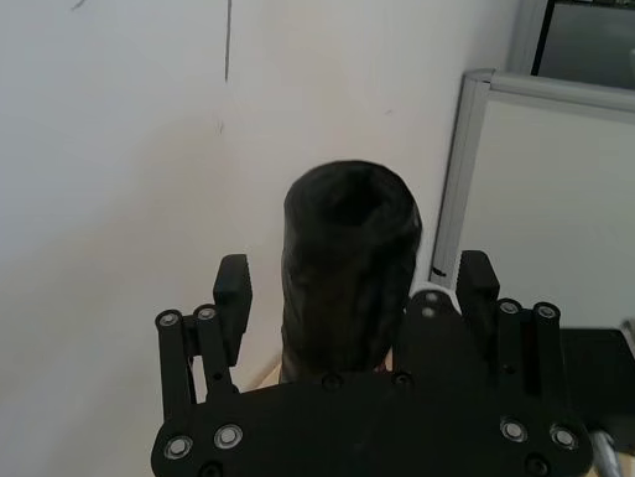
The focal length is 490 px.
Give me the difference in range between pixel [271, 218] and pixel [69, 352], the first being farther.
4.7 inches farther.
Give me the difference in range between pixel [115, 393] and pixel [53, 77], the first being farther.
3.2 inches farther.
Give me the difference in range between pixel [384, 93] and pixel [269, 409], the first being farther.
12.5 inches farther.
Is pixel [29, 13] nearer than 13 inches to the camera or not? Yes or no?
Yes
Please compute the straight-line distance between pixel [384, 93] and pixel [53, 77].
Close to 12.0 inches.
